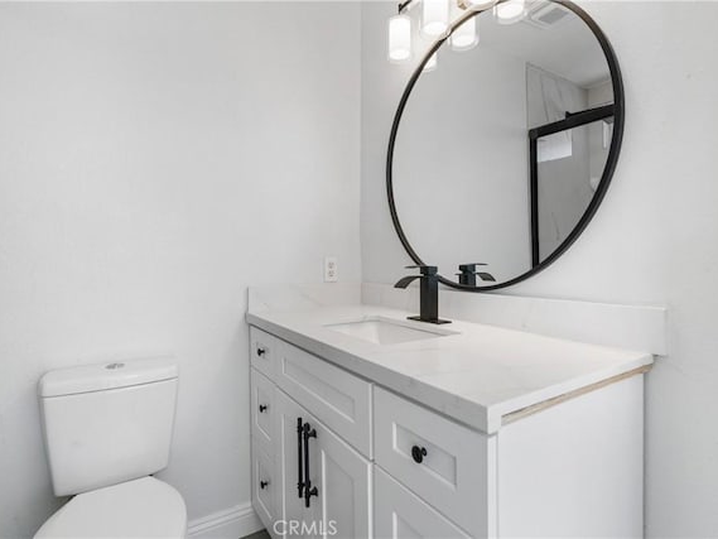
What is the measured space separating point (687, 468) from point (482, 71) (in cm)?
121

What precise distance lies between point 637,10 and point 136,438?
5.84 feet

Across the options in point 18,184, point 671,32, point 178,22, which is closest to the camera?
point 671,32

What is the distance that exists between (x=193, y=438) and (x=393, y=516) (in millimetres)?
992

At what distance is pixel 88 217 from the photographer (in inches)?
52.1

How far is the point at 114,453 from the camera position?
1.23 meters

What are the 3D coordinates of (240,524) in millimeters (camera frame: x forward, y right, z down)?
(1586, -466, 1002)

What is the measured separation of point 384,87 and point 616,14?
955 mm

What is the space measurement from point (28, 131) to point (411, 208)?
51.0 inches

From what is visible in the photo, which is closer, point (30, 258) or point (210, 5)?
point (30, 258)

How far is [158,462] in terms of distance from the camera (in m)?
1.31

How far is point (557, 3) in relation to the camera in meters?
1.10

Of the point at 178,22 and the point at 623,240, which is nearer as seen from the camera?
the point at 623,240

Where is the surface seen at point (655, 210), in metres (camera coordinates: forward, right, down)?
(0.90, 0.67, -0.13)

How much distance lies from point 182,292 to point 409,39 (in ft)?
4.12

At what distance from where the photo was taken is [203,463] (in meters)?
1.53

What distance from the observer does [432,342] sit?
1.05m

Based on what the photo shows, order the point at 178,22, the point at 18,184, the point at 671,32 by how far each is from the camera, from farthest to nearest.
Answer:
the point at 178,22 > the point at 18,184 > the point at 671,32

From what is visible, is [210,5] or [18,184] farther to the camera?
[210,5]

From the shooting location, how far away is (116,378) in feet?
4.03

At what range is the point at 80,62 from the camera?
4.31ft

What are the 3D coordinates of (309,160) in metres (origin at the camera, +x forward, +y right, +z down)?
(1.75, -0.21, -0.47)

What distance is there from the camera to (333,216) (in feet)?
5.96
